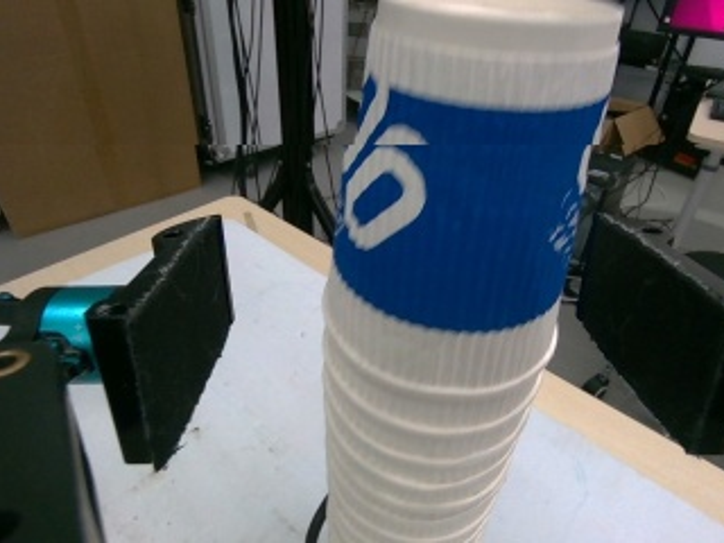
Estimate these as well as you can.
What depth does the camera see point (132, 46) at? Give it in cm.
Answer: 175.2
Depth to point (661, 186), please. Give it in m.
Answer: 2.387
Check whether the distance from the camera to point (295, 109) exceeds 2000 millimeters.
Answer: no
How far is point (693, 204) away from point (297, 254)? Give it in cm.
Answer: 143.1
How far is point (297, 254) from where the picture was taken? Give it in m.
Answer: 0.705
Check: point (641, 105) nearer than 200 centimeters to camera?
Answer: no
